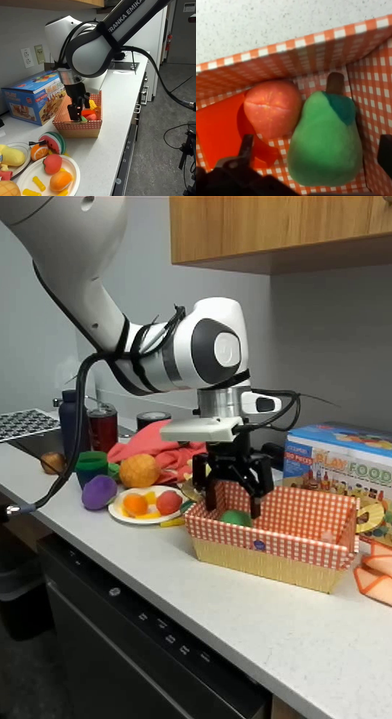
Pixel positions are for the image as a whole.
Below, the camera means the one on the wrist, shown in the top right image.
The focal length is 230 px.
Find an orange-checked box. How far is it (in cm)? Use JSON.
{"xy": [275, 48], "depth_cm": 12.5}
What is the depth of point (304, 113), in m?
0.196
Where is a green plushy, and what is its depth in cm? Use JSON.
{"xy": [325, 147], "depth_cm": 17.6}
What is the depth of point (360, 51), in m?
0.158
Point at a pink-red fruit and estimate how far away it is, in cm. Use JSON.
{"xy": [272, 108], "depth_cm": 18.7}
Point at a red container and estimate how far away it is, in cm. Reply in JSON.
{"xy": [218, 132], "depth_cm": 21.9}
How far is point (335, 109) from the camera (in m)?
0.181
